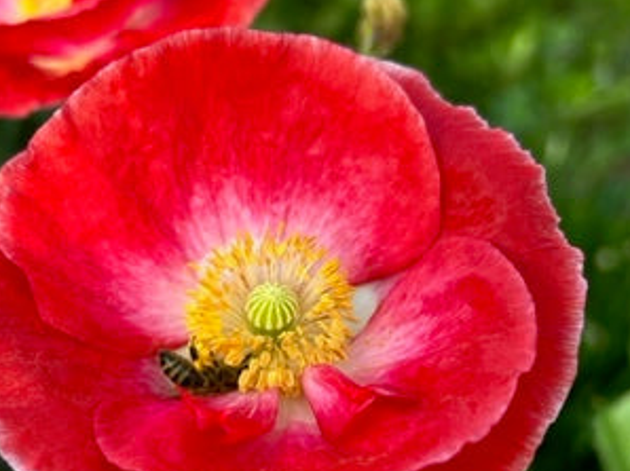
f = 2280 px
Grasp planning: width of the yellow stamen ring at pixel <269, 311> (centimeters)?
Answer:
Just about 2.0 centimeters.
